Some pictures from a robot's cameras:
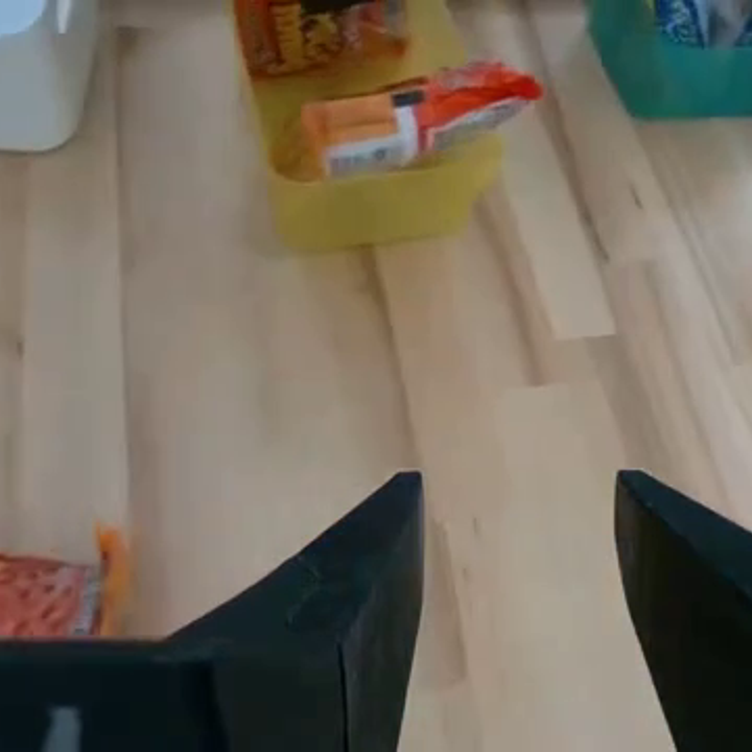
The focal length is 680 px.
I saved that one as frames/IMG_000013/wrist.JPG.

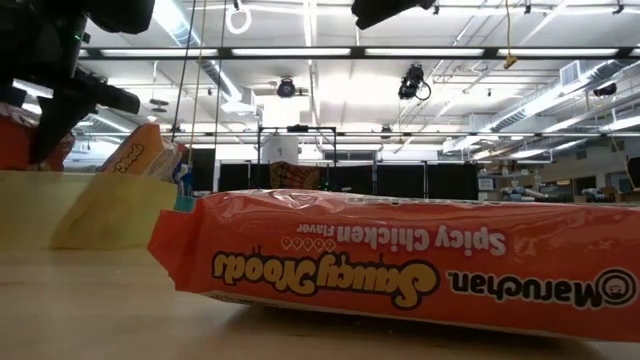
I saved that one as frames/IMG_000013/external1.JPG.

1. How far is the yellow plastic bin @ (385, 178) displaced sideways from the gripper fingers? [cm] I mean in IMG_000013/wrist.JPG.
Left 5.1 centimetres
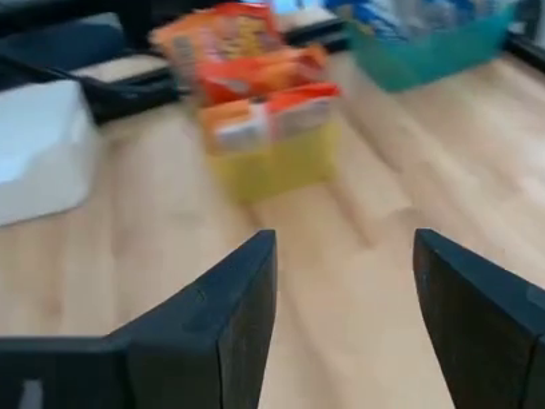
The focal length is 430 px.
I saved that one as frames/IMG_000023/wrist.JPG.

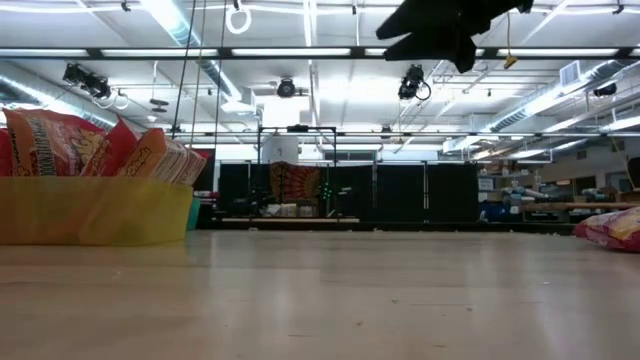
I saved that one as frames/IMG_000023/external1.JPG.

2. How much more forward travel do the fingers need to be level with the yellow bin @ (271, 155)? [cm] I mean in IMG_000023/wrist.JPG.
Around 27.6 centimetres
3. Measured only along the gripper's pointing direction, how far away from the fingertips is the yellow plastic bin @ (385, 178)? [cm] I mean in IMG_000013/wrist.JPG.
Around 25.9 centimetres
